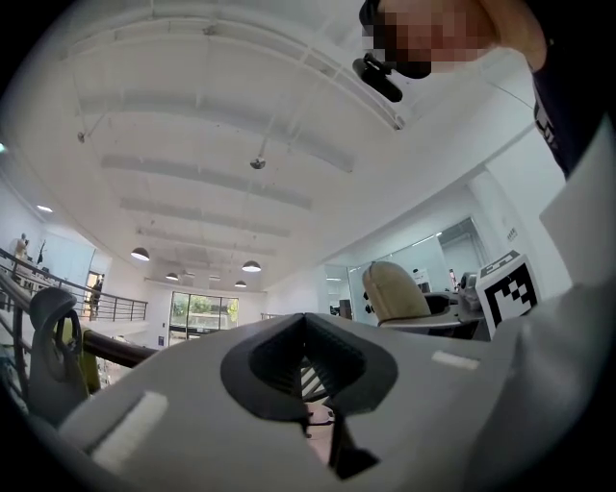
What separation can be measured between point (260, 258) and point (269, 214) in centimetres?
261.7

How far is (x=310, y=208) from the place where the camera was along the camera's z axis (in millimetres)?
4009

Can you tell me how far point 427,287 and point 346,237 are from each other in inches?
64.77

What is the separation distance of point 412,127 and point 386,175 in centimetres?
90.8

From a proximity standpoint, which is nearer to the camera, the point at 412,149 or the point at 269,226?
the point at 412,149

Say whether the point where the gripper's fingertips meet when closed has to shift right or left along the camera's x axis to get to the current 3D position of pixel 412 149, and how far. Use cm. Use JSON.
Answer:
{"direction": "right", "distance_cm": 156.6}

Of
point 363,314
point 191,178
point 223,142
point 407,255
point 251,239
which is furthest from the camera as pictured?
point 251,239

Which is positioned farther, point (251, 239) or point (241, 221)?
point (251, 239)

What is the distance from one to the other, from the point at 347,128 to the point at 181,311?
8.927 m

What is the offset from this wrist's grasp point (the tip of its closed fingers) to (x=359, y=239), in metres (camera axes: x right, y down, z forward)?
(0.956, -0.127, 2.373)

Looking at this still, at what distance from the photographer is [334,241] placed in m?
3.032

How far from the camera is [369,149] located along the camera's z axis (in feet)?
7.772

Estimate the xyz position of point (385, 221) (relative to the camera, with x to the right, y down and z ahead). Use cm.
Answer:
(121.5, -34.0, 202.2)

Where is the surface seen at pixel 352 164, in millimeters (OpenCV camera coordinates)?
(995, -1659, 2740)

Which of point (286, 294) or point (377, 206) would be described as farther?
point (286, 294)

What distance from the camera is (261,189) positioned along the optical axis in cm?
333.2

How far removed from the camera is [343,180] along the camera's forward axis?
2.976 meters

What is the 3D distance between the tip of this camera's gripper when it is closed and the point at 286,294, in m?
5.377

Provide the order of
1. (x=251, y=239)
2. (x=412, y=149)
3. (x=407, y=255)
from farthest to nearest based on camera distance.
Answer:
(x=251, y=239)
(x=407, y=255)
(x=412, y=149)

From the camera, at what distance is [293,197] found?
3707mm

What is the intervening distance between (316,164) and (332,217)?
1.186 metres

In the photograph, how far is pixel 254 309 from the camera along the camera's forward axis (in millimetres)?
6238

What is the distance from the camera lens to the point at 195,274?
5.595m

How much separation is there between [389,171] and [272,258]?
218.14 inches

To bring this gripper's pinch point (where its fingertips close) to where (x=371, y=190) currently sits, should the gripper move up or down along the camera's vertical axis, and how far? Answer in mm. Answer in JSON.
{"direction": "up", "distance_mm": 975}

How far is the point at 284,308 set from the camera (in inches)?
201.04

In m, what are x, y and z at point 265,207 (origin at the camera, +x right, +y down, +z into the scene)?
(-1.102, -1.021, 3.874)
